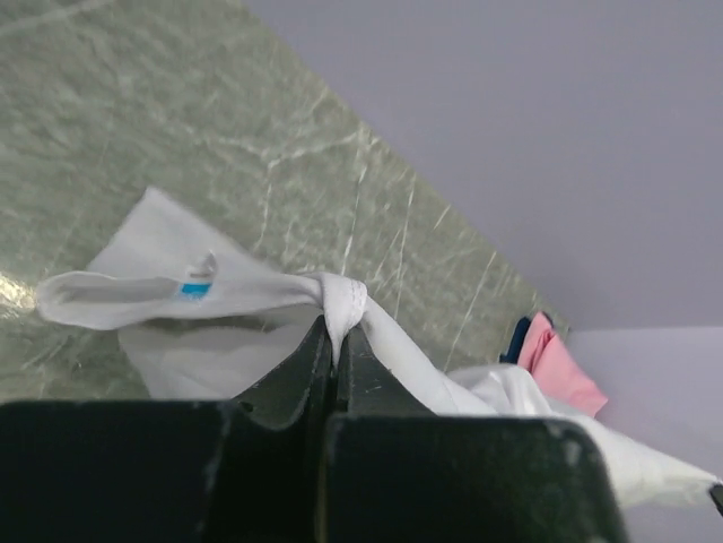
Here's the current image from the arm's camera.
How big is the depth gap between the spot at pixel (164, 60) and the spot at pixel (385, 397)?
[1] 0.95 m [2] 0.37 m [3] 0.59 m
2

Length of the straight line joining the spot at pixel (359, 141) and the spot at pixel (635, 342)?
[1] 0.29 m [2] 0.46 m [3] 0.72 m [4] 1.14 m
3

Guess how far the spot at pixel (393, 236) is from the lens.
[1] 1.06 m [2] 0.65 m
2

